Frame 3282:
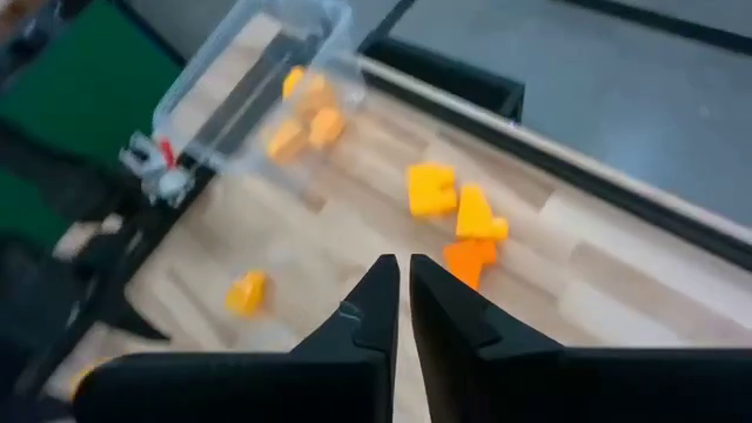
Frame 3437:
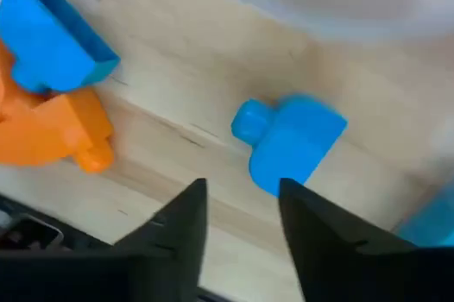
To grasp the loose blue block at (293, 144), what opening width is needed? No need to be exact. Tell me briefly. Somewhere near 6 centimetres.
